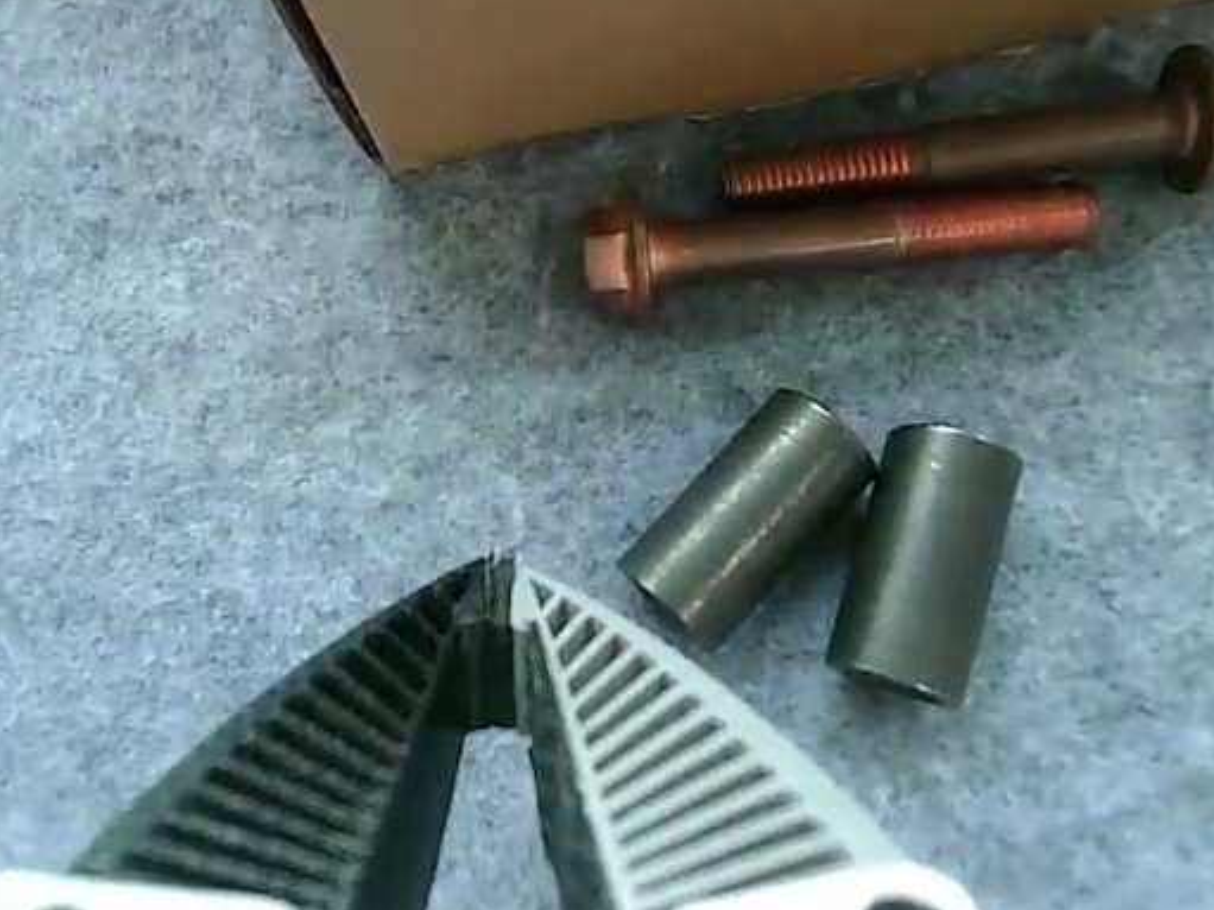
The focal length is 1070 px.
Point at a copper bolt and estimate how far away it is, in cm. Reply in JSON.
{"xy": [637, 255], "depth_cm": 15.0}
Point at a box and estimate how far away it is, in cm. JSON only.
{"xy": [473, 1], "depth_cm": 13.1}
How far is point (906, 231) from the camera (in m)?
0.152
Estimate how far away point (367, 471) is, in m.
0.160
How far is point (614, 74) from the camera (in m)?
0.151
